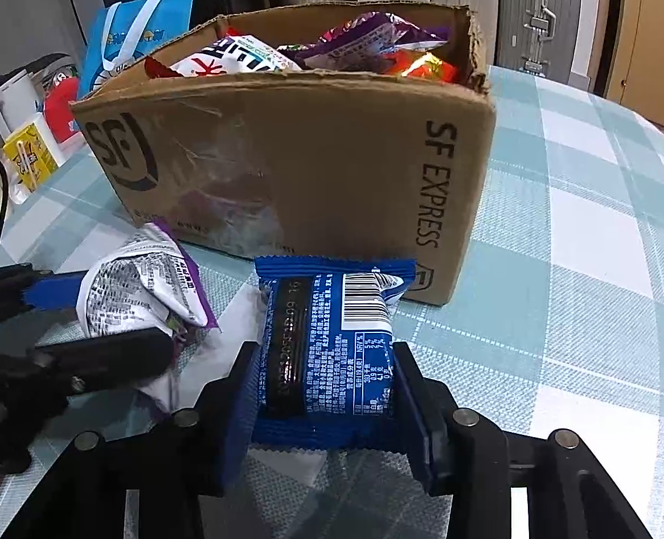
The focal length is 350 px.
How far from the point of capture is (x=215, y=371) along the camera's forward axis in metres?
0.147

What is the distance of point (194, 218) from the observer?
174 millimetres

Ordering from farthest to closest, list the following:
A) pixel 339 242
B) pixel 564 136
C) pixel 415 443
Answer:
pixel 564 136, pixel 339 242, pixel 415 443

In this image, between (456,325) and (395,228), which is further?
(456,325)

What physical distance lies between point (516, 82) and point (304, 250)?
0.369 metres

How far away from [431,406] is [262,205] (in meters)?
0.105

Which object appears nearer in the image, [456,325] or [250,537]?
[250,537]

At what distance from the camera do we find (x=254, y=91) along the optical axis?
0.334 feet

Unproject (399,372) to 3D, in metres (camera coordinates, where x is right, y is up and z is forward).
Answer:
(0.020, -0.030, 0.097)

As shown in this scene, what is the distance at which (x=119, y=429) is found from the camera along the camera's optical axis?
0.129 metres

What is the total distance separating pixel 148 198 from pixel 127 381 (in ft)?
0.373

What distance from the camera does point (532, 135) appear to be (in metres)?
0.255

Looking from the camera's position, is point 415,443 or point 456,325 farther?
point 456,325

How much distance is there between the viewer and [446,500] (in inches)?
4.10

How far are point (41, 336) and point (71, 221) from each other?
0.392 ft

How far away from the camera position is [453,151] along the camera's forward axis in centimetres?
9.5

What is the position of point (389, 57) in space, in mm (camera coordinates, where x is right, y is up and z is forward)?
(26, 94, 135)

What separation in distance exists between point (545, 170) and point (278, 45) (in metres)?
0.225

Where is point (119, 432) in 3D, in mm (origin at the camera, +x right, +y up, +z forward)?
(-99, -77, 128)

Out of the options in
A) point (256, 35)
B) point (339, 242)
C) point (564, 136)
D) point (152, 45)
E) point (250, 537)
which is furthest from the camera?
point (152, 45)

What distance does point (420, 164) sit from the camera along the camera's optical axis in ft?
0.337

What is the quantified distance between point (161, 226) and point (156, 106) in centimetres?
5.6

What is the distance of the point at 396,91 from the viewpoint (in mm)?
87
